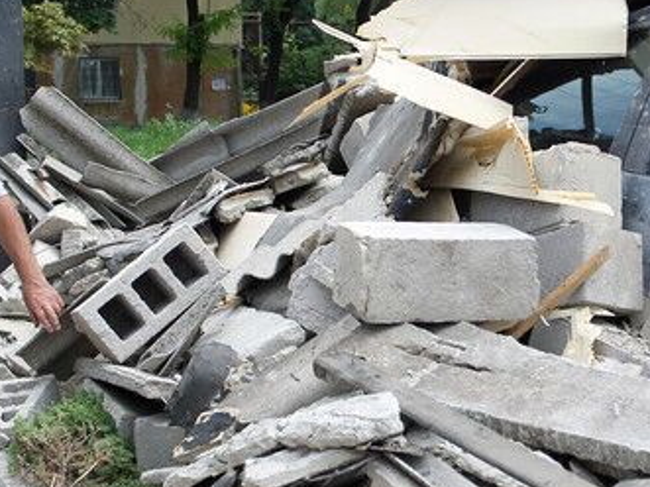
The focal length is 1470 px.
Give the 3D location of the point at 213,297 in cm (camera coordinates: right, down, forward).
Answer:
(-42, 20, 557)

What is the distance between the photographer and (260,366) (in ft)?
16.0

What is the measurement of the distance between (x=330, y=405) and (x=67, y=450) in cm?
122

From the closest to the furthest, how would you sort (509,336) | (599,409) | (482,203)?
(599,409) → (509,336) → (482,203)

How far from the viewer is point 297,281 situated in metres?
5.11

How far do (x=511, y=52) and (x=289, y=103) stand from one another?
2588 millimetres

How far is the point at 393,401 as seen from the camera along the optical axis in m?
3.95

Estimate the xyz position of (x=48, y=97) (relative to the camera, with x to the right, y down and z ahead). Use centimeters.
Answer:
(-154, -82, 841)

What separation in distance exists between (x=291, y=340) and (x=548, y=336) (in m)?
0.89

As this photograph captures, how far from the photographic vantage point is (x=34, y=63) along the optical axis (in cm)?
2342

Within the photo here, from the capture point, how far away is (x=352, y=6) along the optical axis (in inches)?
1131

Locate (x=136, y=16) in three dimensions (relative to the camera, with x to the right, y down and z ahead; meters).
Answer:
(-4.43, -5.35, 35.45)

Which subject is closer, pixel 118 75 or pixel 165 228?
pixel 165 228

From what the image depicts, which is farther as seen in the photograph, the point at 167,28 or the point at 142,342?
the point at 167,28

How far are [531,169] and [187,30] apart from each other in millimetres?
27002

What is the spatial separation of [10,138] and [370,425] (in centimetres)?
510

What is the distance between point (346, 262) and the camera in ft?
15.3

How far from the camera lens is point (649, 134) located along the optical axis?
5852mm

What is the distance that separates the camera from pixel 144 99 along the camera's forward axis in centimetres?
3594

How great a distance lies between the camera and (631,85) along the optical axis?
20.0 ft

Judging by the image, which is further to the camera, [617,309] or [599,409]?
[617,309]

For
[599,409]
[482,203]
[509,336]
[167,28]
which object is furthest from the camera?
[167,28]

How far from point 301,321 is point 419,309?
1.79ft
